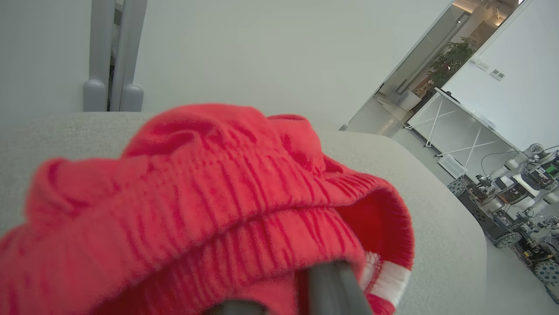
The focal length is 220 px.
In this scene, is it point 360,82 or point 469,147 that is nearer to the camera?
point 360,82

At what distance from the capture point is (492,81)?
8.685 ft

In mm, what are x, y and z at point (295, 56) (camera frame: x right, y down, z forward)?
(50, -304, 656)

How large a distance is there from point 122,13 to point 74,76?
0.160 m

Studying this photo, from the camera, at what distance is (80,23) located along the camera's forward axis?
1.184 ft

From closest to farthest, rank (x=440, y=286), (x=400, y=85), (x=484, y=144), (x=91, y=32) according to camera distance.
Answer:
(x=440, y=286) → (x=91, y=32) → (x=484, y=144) → (x=400, y=85)

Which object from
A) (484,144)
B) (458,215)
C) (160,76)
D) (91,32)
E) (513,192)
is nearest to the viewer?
(91,32)

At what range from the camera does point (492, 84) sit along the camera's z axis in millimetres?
2646

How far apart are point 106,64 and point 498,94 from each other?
385.6cm

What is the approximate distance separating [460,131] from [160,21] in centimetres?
375.6

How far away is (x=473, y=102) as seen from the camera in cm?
280.8

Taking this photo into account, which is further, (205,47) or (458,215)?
(458,215)

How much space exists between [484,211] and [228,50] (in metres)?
2.514

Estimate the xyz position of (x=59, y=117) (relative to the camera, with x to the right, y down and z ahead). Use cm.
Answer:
(-23.8, -4.2, 22.4)

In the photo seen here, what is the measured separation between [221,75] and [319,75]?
362 mm

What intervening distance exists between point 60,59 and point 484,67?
4.025 m

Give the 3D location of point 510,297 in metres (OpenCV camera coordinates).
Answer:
(1.510, 0.920, 1.291)

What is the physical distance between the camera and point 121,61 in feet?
1.446

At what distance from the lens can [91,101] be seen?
0.455 m

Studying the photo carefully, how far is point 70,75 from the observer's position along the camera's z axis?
40.7 centimetres

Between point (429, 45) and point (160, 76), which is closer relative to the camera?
point (160, 76)

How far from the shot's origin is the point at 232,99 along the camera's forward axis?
25.96 inches

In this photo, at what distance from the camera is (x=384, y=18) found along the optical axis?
0.712m
